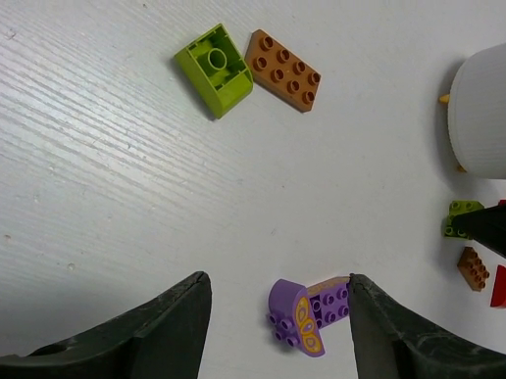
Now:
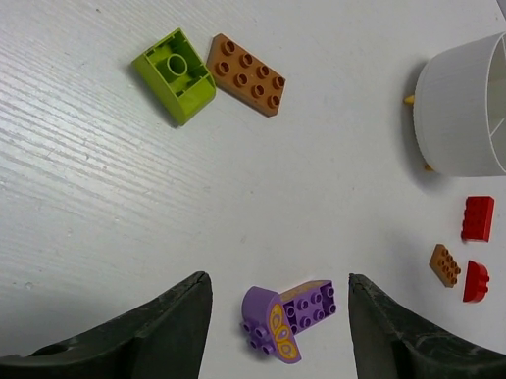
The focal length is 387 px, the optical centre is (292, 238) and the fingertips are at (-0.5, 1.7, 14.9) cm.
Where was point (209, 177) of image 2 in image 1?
[242, 170]
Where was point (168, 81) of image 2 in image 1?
[208, 75]
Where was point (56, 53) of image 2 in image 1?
[104, 46]
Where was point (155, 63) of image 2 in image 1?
[196, 57]
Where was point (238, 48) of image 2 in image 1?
[276, 44]
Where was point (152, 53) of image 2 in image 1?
[194, 47]
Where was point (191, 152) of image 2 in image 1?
[226, 144]
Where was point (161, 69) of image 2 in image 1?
[202, 62]
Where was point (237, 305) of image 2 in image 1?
[264, 296]
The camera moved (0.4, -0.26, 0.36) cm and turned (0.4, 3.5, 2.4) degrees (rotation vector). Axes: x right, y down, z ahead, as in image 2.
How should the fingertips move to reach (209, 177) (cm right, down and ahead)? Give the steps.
Match in image 1: (242, 170)
Lens distortion: small
Without the rotation = (242, 170) rotated by (-0.4, -3.5, -2.4) degrees = (215, 175)
Disparity in x = 215 − 209 = 6 px, too small to triangulate
Depth ≈ 27.8 cm
Right of the camera = (x − centre x) × depth / focal length = (209 − 292) × 27.8 / 387 = -6.0 cm
Down from the camera = (y − centre y) × depth / focal length = (177 − 238) × 27.8 / 387 = -4.4 cm
From the fingertips = (right, down, depth) − fingertips = (-6.0, -4.4, 27.8) − (-0.5, 1.7, 14.9) = (-5.5, -6.1, 12.9) cm
Between the fingers? no
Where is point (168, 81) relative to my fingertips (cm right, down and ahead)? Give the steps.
Match in image 1: (208, 75)
Lens distortion: small
Without the rotation = (208, 75) rotated by (-0.4, -3.5, -2.4) degrees = (176, 80)
Disparity in x = 176 − 168 = 8 px, too small to triangulate
Depth ≈ 24.1 cm
Right of the camera = (x − centre x) × depth / focal length = (168 − 292) × 24.1 / 387 = -7.7 cm
Down from the camera = (y − centre y) × depth / focal length = (81 − 238) × 24.1 / 387 = -9.8 cm
From the fingertips = (right, down, depth) − fingertips = (-7.7, -9.8, 24.1) − (-0.5, 1.7, 14.9) = (-7.2, -11.5, 9.2) cm
Between the fingers? no
